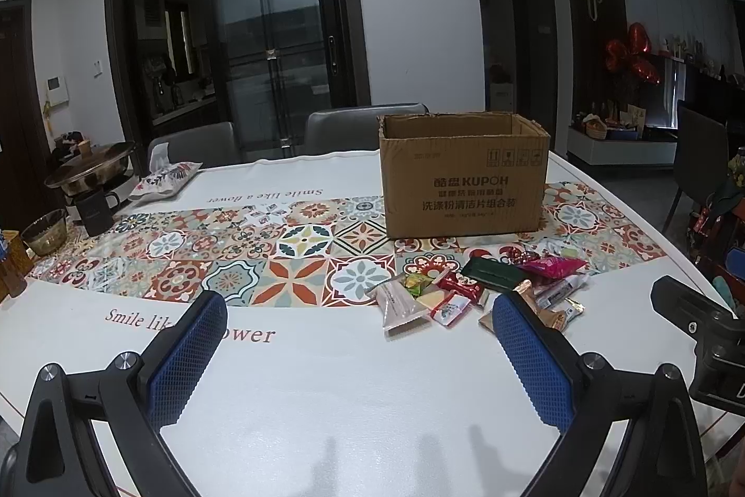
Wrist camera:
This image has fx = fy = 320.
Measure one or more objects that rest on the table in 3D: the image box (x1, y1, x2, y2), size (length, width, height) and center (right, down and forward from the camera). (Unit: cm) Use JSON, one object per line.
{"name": "snack packet", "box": [367, 274, 430, 333], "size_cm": [5.4, 4.6, 3.0], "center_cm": [2.6, 6.1, 34.0]}
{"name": "snack packet", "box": [435, 271, 484, 304], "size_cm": [5.1, 2.0, 2.1], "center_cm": [10.0, 4.8, 35.5]}

